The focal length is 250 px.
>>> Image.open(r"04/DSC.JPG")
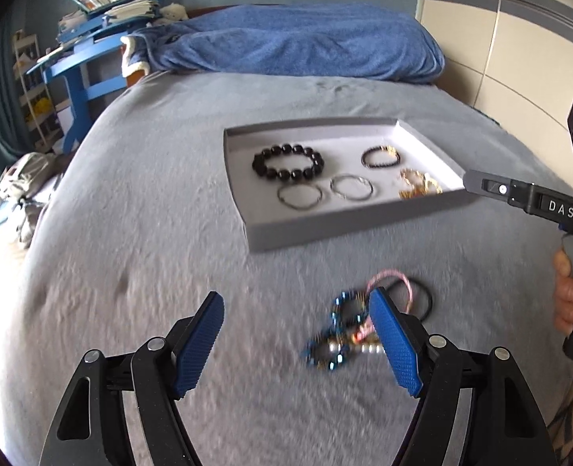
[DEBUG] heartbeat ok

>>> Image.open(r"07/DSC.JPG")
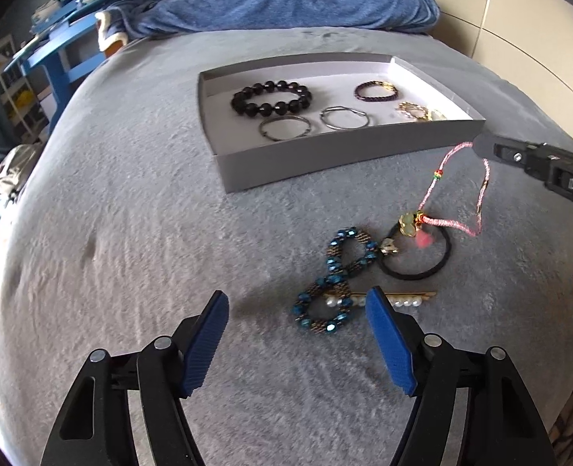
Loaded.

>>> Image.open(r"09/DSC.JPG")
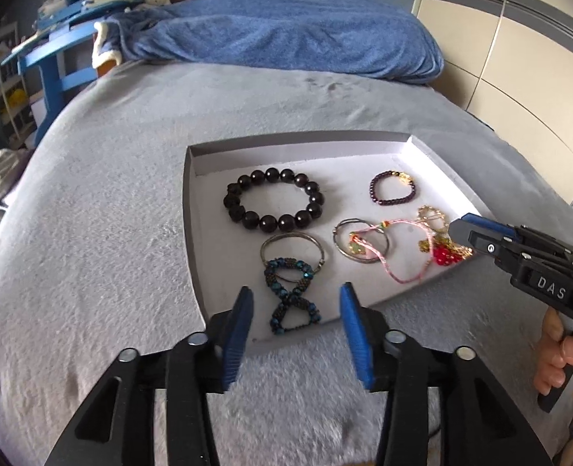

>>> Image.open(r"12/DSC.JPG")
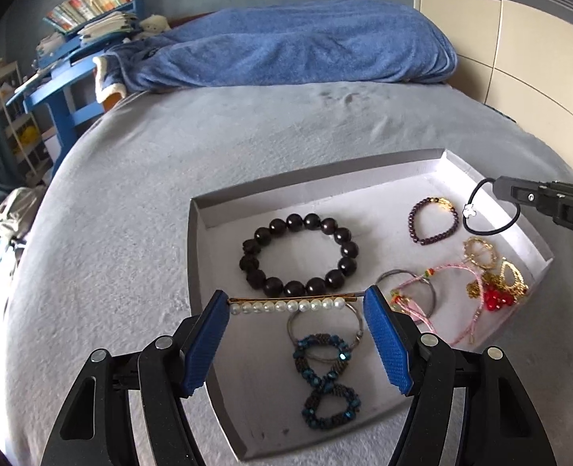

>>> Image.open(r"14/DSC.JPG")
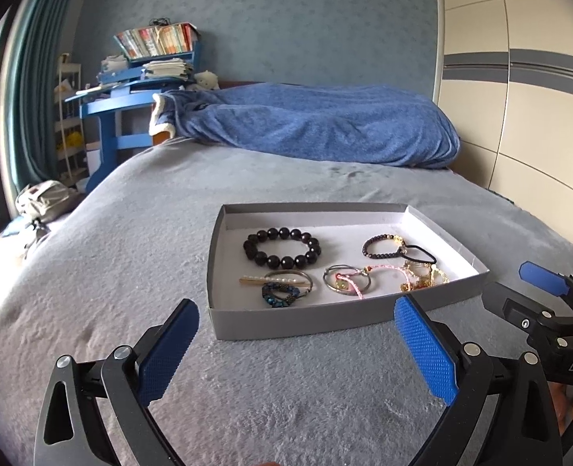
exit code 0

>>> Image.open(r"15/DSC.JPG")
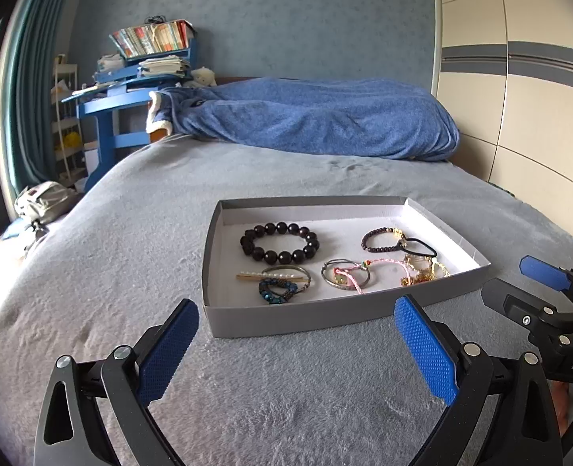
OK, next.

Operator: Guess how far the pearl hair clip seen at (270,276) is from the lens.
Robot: Around 233 mm
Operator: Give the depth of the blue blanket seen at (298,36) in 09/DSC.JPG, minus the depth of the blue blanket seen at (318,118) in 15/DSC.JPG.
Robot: -252 mm
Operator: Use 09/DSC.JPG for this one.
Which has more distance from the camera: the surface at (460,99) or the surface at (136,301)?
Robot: The surface at (460,99)
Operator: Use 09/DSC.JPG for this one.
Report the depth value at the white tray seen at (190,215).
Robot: Around 173 mm
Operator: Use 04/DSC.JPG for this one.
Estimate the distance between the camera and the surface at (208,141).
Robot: Around 350 mm
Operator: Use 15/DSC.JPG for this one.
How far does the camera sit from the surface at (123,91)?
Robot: Around 1003 mm
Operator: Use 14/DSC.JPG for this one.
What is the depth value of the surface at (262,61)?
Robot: Around 1422 mm
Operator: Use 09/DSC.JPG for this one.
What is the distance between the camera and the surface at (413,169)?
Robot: Around 295 mm
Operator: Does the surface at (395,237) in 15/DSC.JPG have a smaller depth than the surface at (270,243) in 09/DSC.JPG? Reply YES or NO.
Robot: NO
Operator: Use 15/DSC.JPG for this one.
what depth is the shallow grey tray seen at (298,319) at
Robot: Around 169 mm
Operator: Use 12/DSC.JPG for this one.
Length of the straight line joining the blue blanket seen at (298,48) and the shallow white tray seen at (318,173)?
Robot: Around 705 mm
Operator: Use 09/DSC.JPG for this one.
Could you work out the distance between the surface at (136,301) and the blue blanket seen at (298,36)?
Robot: Around 903 mm
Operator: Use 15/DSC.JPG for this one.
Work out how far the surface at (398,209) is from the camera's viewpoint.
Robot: Around 366 mm
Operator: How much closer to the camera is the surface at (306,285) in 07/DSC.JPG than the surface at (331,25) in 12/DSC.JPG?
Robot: 545 mm
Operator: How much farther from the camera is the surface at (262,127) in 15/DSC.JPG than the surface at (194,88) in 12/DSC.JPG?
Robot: 247 mm
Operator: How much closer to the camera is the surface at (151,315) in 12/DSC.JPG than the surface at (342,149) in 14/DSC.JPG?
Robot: 771 mm
